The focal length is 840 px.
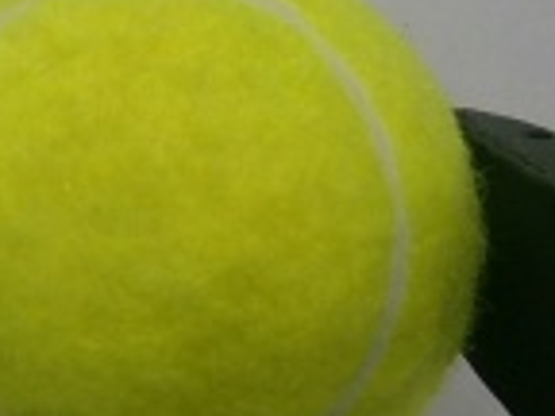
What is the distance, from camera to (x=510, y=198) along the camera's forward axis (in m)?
0.100

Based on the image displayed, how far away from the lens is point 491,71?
0.489 feet

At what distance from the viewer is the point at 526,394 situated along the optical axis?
0.321 ft

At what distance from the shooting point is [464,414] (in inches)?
5.21

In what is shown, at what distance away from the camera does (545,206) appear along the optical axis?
0.095 meters
